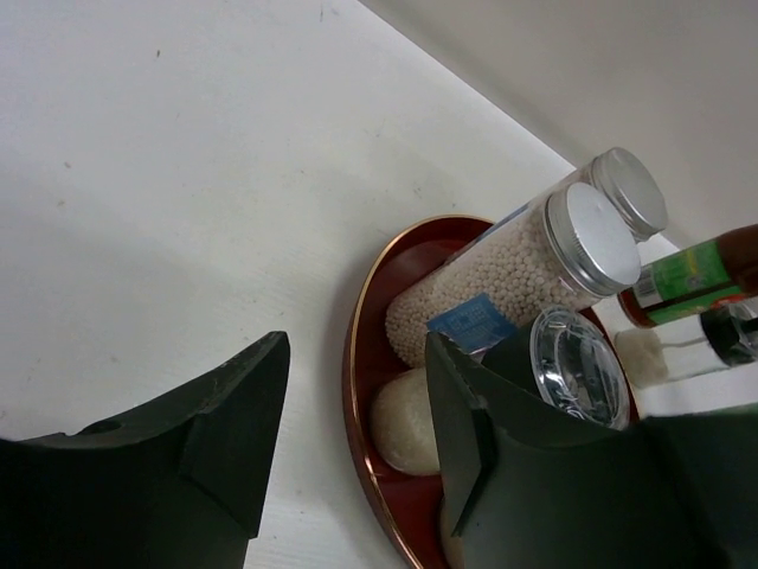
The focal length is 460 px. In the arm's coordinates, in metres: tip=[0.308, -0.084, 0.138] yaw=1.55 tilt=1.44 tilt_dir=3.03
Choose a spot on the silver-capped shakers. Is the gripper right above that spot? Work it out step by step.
Silver-capped shakers: pixel (586, 237)
Spot straight below the gripper: (226, 425)
Offset right in the picture ≈ 0.102 m
Offset up in the picture ≈ 0.064 m
Picture right, in the arm's axes = (cos(yaw), sin(yaw)) = (cos(1.55), sin(1.55)) = (0.021, 1.000)
Picture up, in the arm's axes = (-sin(yaw), cos(yaw)) = (-1.000, 0.021)
Move = offset right × picture right + offset up × picture up = 0.102 × (0.021, 1.000) + 0.064 × (-1.000, 0.021) = (-0.062, 0.103) m
Target = tip + move = (0.308, -0.084) + (-0.062, 0.103) = (0.246, 0.019) m
Distance to move = √((-0.062)² + 0.103²) = 0.120 m
Lined up (within 0.02 m)? 0.120 ≥ 0.02, so no
